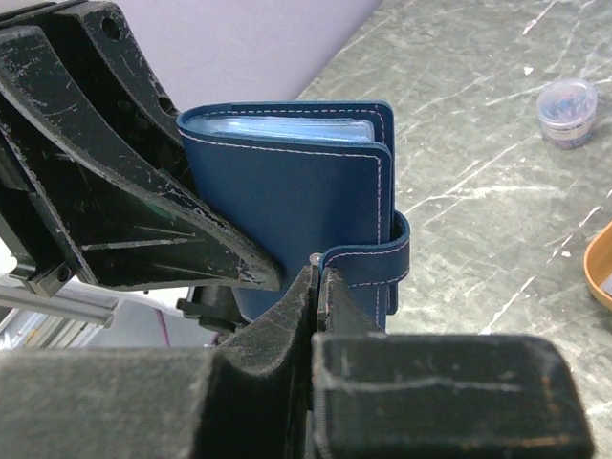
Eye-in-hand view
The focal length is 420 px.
- I'd like the distance from the camera to pixel (245, 69).
A) 1330 millimeters
B) 4930 millimeters
C) 2560 millimeters
D) 691 millimeters
- D) 691 millimeters
- Depth reading at pixel (251, 77)?
A) 1287 millimeters
B) 703 millimeters
- B) 703 millimeters
- What's the camera depth reading for pixel (536, 248)?
A) 223 millimeters
B) 436 millimeters
- B) 436 millimeters
- Out of pixel (601, 49) and pixel (24, 269), which is closer in?
A) pixel (24, 269)
B) pixel (601, 49)
- A) pixel (24, 269)
- distance camera pixel (445, 199)
A) 517 millimeters
B) 867 millimeters
- A) 517 millimeters
- Give the depth of pixel (493, 201) relative to the camera.
A) 983 millimeters
B) 482 millimeters
- B) 482 millimeters
- I'd like to know the distance between pixel (245, 69) and pixel (24, 269).
A) 399 millimeters
B) 588 millimeters
C) 183 millimeters
D) 270 millimeters
- B) 588 millimeters
